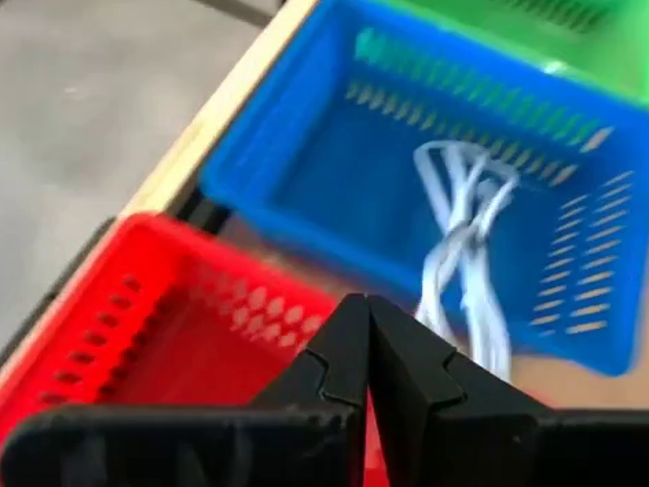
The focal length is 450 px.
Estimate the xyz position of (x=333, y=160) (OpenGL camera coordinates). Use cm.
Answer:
(0.4, 3.9, -21.2)

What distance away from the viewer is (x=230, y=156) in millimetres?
159

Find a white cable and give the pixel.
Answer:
(462, 242)

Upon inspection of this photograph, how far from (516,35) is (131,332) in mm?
254

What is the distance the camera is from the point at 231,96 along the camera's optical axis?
0.21m

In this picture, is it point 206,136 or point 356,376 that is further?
point 206,136

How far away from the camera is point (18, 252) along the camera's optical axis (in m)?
1.11

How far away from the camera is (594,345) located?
145mm

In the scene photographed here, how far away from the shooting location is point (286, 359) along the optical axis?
0.17 m

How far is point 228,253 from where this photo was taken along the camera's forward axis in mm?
142

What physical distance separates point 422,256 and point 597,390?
3.56 inches

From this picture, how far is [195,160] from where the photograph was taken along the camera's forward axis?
19.7cm

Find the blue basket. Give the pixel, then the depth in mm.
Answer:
[462, 174], 210 mm

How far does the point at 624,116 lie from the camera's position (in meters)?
0.18

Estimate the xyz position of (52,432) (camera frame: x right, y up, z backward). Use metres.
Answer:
(-0.021, -0.015, -0.034)

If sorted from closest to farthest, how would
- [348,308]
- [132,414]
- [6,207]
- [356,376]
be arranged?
[132,414]
[356,376]
[348,308]
[6,207]

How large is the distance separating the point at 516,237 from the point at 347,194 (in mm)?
81

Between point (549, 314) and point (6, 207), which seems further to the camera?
point (6, 207)

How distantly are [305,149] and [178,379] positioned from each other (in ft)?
0.37
